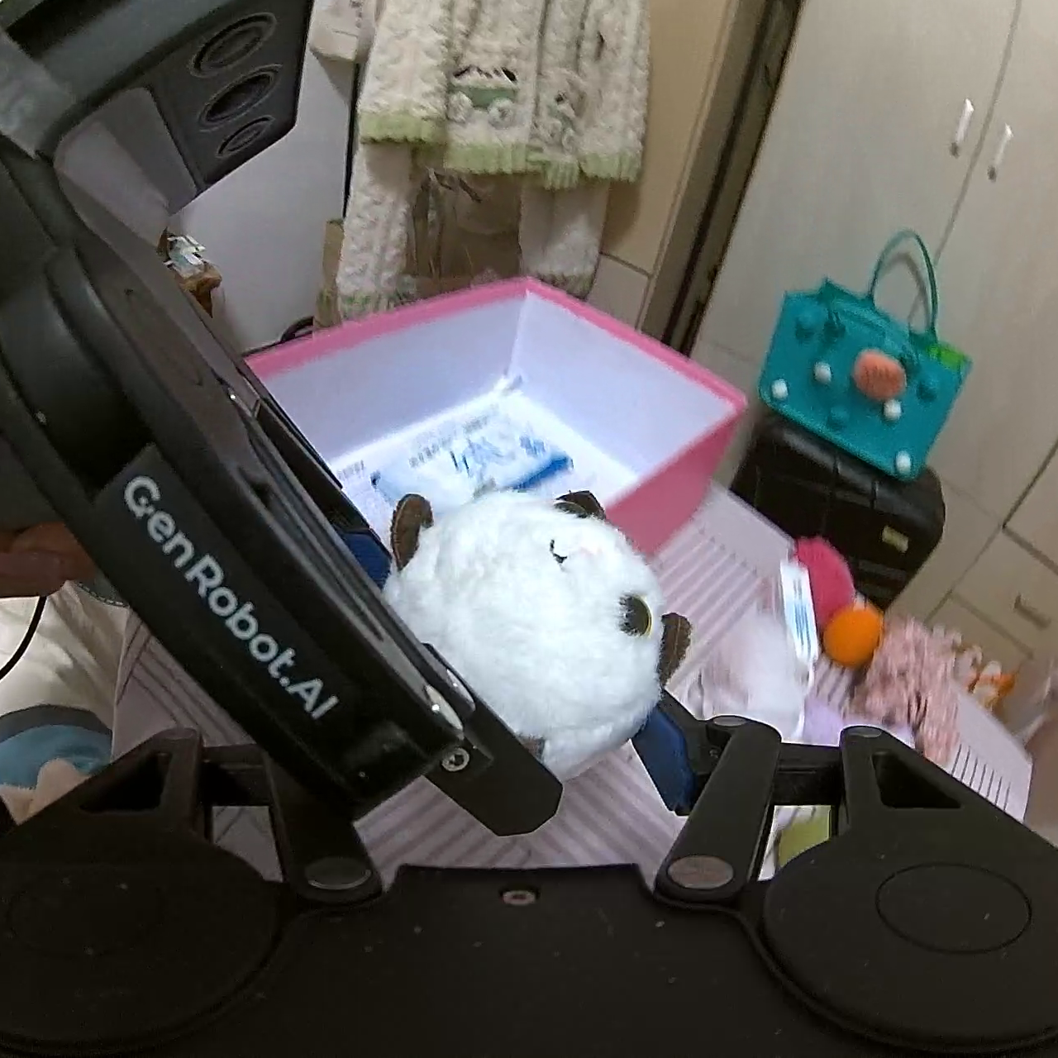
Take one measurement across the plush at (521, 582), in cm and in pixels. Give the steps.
Real size ≈ 6.3 cm
Opposite edges: (450, 512), (650, 711)
Apparent size = √((650 − 450)² + (711 − 512)²) = 282 px
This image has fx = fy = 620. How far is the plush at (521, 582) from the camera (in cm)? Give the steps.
Depth = focal length × real size ÷ apparent size = 620 × 6.3 ÷ 282 = 13.9 cm
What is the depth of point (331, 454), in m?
0.39
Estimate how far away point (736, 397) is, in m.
0.38
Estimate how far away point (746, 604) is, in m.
0.40
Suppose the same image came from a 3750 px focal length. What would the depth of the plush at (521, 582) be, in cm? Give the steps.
Depth = focal length × real size ÷ apparent size = 3750 × 6.3 ÷ 282 = 83.8 cm
